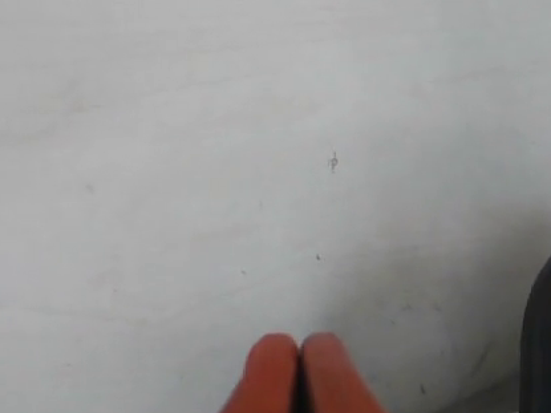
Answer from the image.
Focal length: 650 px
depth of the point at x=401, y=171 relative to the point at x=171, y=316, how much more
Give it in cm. 4.6 cm
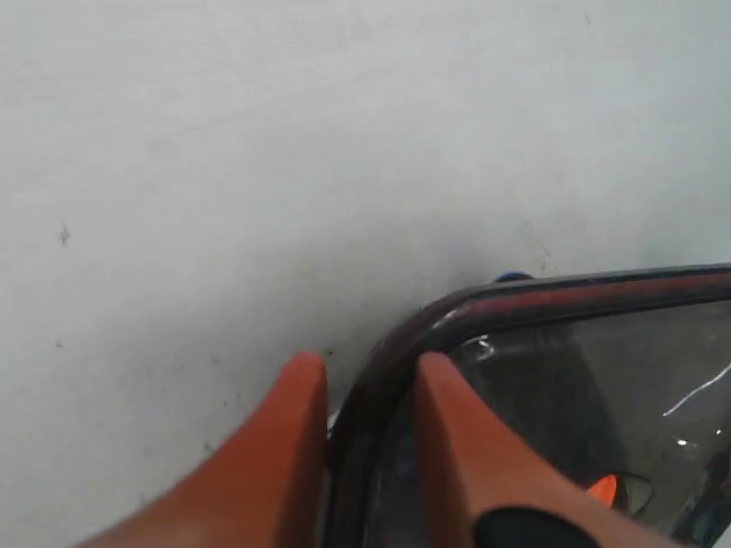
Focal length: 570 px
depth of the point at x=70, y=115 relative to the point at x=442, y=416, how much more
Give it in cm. 12.6 cm
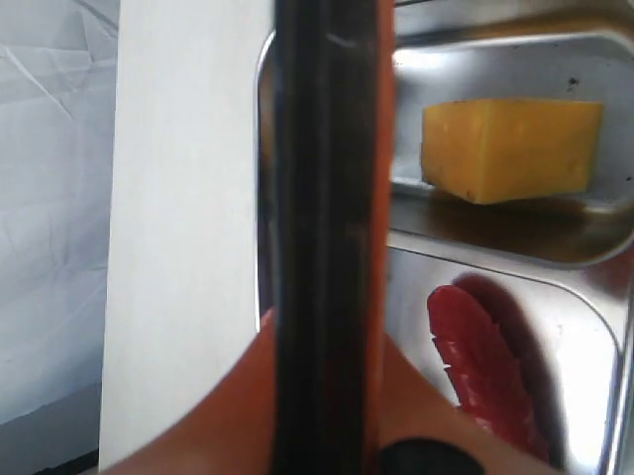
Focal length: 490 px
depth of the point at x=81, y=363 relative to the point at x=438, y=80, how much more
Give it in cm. 43.1 cm
